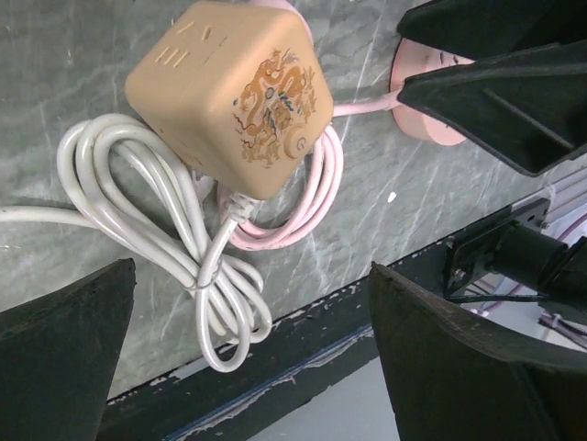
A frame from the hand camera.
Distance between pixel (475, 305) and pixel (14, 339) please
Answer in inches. roughly 21.7 in
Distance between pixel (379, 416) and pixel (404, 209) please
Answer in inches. roughly 11.4 in
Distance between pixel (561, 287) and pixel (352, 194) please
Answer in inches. roughly 10.2 in
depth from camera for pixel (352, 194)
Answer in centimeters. About 31.2 cm from the camera.
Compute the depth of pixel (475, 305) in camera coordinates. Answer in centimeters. The camera is 53.3 cm from pixel (475, 305).
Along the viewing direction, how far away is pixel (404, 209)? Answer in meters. 0.361 m or so.
